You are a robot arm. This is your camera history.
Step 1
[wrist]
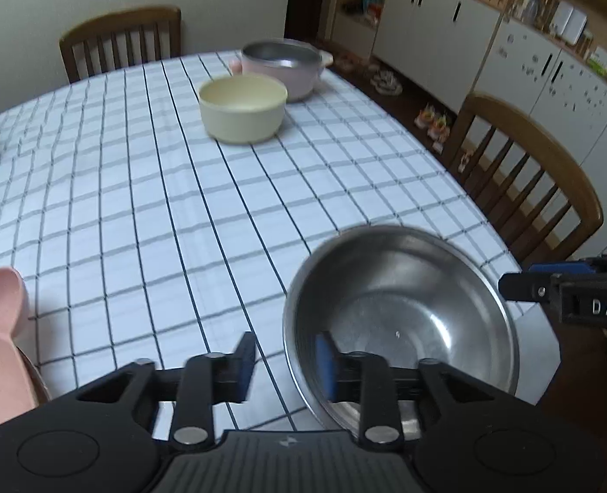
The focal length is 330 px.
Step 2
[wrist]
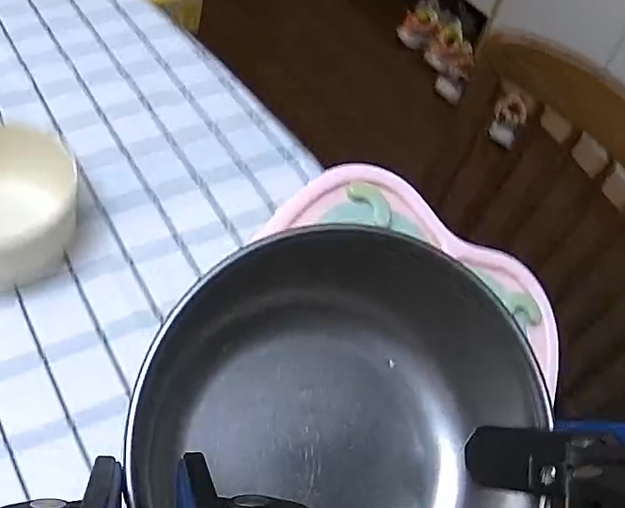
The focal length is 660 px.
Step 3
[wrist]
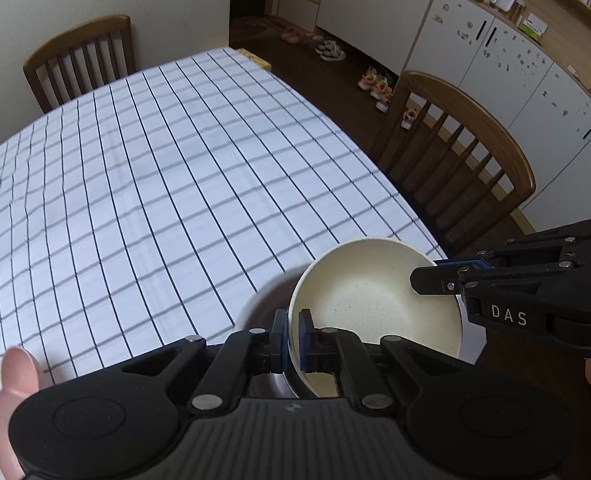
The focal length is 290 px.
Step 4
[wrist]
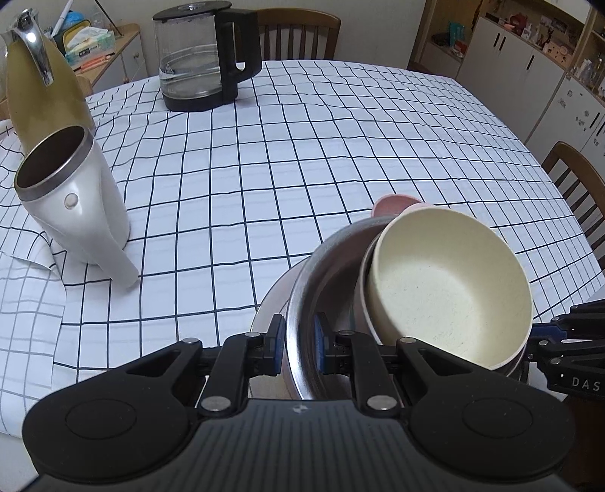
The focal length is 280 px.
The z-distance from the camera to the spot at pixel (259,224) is 0.30 meters.
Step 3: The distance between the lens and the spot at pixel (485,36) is 1.06 meters.
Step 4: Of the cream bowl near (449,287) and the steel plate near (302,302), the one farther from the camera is the cream bowl.
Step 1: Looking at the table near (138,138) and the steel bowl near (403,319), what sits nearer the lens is the steel bowl.
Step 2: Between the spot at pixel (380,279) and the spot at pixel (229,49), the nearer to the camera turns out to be the spot at pixel (380,279).
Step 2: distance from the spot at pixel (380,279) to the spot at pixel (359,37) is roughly 1.98 meters
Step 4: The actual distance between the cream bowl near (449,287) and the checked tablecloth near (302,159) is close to 0.25 meters.
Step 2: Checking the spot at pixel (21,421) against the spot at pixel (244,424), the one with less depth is the spot at pixel (244,424).
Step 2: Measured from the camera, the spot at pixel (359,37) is 2.05 meters away.
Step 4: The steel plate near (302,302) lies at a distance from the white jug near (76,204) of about 0.18 meters.
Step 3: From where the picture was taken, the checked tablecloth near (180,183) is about 0.35 meters away.
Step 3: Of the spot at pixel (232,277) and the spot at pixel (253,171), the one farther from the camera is the spot at pixel (253,171).
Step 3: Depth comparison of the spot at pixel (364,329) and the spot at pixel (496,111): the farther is the spot at pixel (496,111).
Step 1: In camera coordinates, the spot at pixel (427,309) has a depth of 0.25 meters.
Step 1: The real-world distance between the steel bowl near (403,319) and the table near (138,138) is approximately 0.38 meters.
